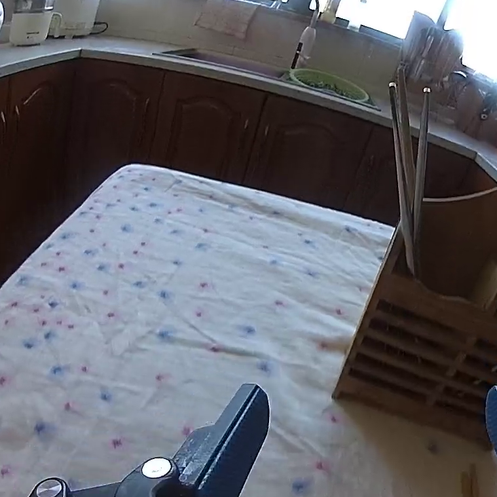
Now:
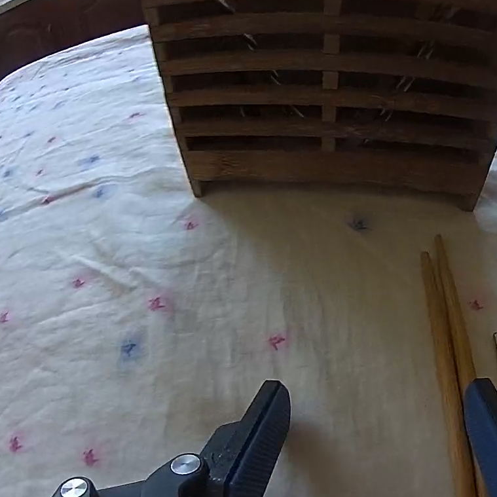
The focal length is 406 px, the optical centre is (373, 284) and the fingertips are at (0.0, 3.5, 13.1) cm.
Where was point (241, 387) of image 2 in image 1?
out of view
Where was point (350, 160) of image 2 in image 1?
[436, 410]
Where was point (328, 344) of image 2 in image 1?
out of view
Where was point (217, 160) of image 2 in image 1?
[361, 385]
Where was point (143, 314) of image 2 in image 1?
[310, 469]
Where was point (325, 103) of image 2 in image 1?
[440, 382]
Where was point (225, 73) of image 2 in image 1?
[394, 347]
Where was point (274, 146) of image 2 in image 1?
[398, 391]
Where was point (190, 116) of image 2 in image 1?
[360, 359]
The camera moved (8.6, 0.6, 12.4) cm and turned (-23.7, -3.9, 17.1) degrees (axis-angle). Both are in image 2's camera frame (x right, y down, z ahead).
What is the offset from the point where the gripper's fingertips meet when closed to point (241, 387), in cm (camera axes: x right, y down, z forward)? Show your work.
Same point in image 1: out of view, so can't triangulate
Depth: about 12.8 cm
Right of the camera: about -4.4 cm
Down from the camera: about 3.4 cm
Offset = (right, down, depth) - fingertips = (-4.4, 3.4, 12.8) - (0.0, 3.5, 13.1) = (-4.4, -0.1, -0.3) cm
Is that point where the fingertips would close? maybe
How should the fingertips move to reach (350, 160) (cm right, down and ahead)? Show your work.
Same point in image 1: (436, 410)
Lens distortion: too large to triangulate
Depth: about 16.9 cm
Right of the camera: about -1.0 cm
Down from the camera: about -5.4 cm
Offset = (right, down, depth) - fingertips = (-1.0, -5.4, 16.9) - (0.0, 3.5, 13.1) = (-1.0, -8.9, 3.8) cm
Is that point where the fingertips would close? no
